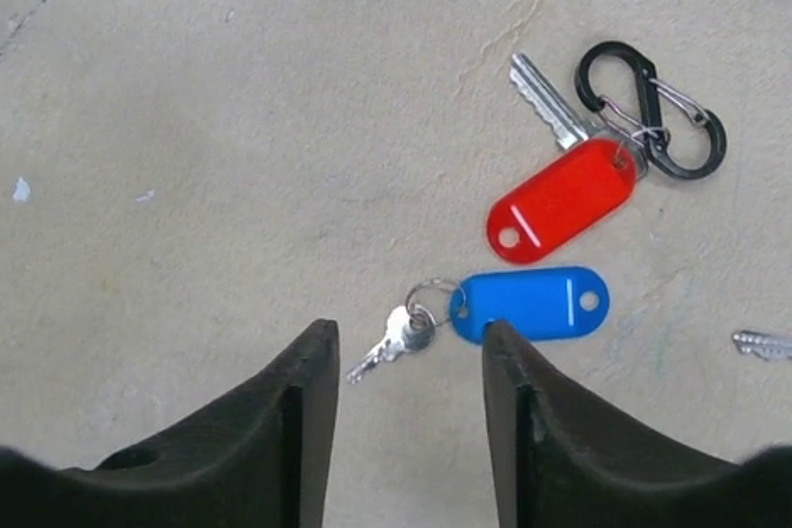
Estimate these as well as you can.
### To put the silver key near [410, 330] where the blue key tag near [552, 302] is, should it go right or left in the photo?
right

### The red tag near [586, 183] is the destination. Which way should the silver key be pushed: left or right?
right

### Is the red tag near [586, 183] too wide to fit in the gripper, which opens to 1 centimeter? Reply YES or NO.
YES.

